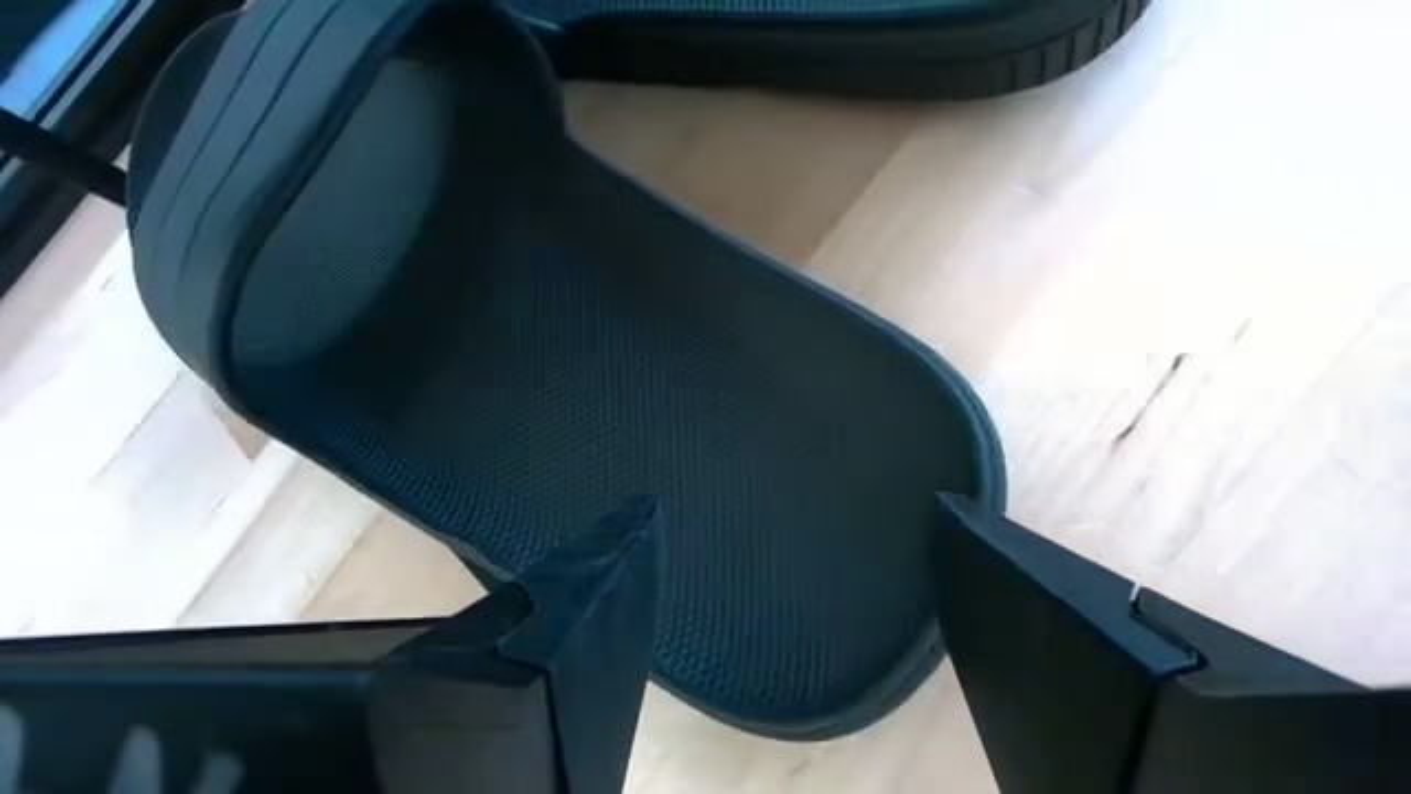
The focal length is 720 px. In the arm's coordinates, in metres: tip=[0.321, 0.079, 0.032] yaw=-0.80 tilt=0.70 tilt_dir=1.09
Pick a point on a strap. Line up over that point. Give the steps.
Strap: pixel (305, 47)
Spot straight below the gripper: (809, 551)
Gap right in the image ≈ -0.077 m
Gap up in the image ≈ 0.083 m
Image right, in the arm's axes = (cos(yaw), sin(yaw)) = (cos(-0.80), sin(-0.80)) = (0.697, -0.717)
Image up, in the arm's axes = (-sin(yaw), cos(yaw)) = (0.717, 0.697)
Move = gap right × image right + gap up × image up = -0.077 × (0.697, -0.717) + 0.083 × (0.717, 0.697) = (0.006, 0.113) m
New position = tip + move = (0.321, 0.079) + (0.006, 0.113) = (0.327, 0.192) m
Length of the move = √(0.006² + 0.113²) = 0.113 m
Lined up before moving (within 0.02 m)? 0.113 ≥ 0.02, so no
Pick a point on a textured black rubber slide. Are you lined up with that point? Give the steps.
Textured black rubber slide: pixel (477, 323)
Spot straight below the gripper: (809, 551)
Gap right in the image ≈ -0.077 m
Gap up in the image ≈ 0.057 m
Image right, in the arm's axes = (cos(yaw), sin(yaw)) = (cos(-0.80), sin(-0.80)) = (0.697, -0.717)
Image up, in the arm's axes = (-sin(yaw), cos(yaw)) = (0.717, 0.697)
Move = gap right × image right + gap up × image up = -0.077 × (0.697, -0.717) + 0.057 × (0.717, 0.697) = (-0.013, 0.095) m
New position = tip + move = (0.321, 0.079) + (-0.013, 0.095) = (0.308, 0.174) m
Length of the move = √((-0.013)² + 0.095²) = 0.096 m
Lined up (within 0.02 m)? 0.096 ≥ 0.02, so no
